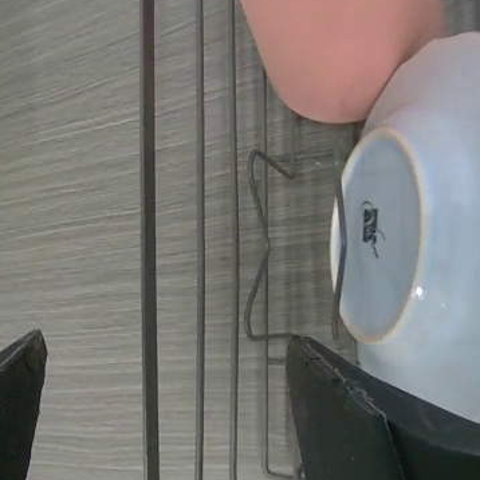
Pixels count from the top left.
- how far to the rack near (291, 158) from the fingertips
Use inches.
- approx. 7.3 inches
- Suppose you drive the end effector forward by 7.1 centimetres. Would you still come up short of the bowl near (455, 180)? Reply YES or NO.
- NO
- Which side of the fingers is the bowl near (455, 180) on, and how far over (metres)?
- 0.086 metres right
